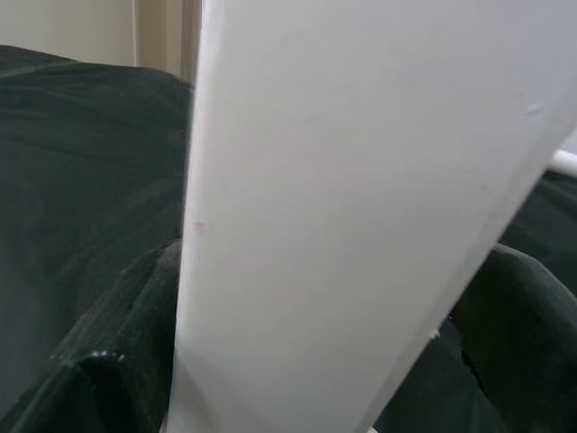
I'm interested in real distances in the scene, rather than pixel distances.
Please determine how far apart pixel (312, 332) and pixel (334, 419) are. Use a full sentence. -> In the real scene, pixel (312, 332) and pixel (334, 419) are separated by 0.8 inches, point to point.
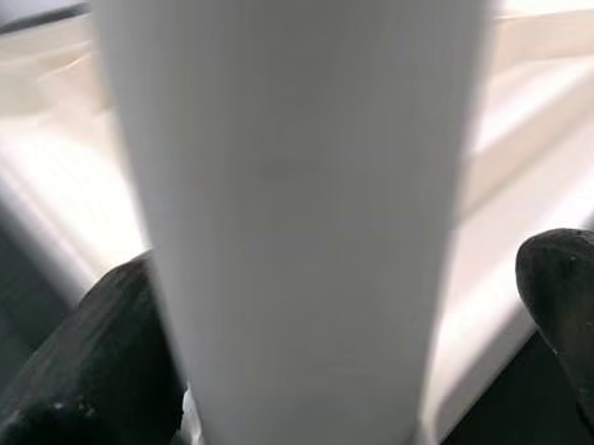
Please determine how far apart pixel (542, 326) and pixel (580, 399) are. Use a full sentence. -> In the real scene, pixel (542, 326) and pixel (580, 399) are separated by 0.6 inches, point to point.
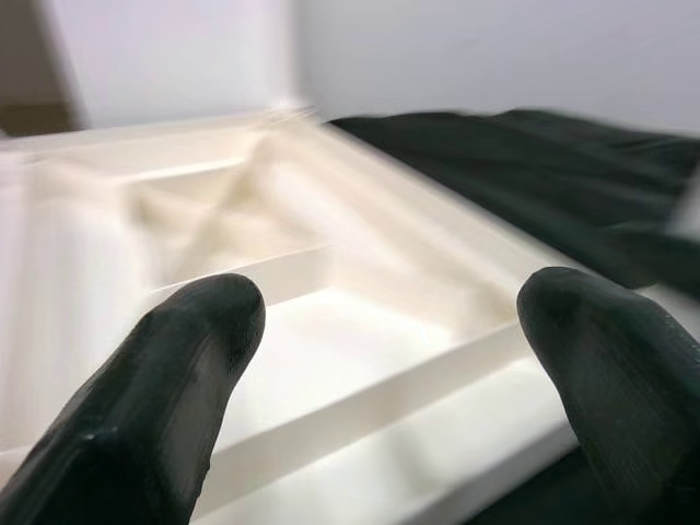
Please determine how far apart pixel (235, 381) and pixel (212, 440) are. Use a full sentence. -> In the real scene, pixel (235, 381) and pixel (212, 440) are separated by 0.6 inches, point to point.
